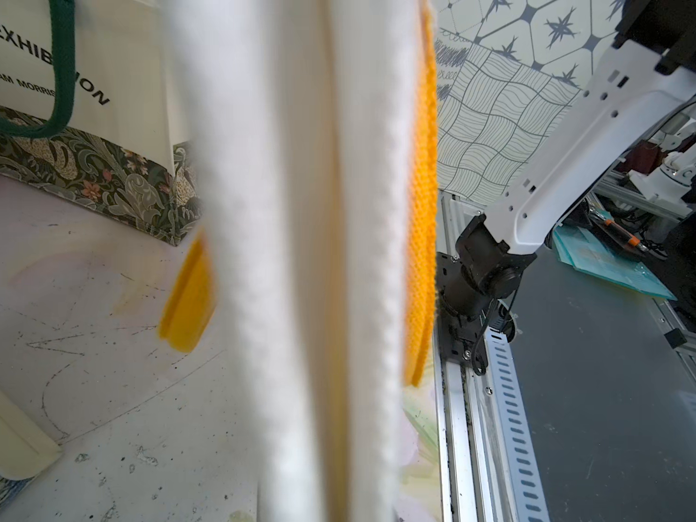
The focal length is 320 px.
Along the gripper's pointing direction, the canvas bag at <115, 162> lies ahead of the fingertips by 33 cm.
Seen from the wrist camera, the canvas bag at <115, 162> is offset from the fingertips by 28 cm to the left.
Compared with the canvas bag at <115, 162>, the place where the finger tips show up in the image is lower.
